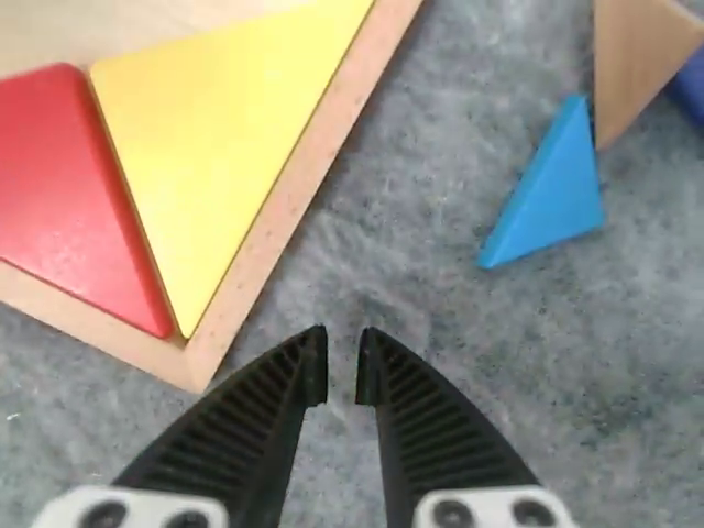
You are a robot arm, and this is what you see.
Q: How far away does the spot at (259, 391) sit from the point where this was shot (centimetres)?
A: approximately 10.2 centimetres
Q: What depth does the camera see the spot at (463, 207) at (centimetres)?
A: approximately 13.5 centimetres
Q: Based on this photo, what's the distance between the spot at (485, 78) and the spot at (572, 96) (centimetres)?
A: approximately 2.2 centimetres
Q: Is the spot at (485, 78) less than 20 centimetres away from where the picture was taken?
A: yes
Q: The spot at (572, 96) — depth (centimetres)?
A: approximately 12.6 centimetres
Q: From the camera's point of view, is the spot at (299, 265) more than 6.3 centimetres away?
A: yes
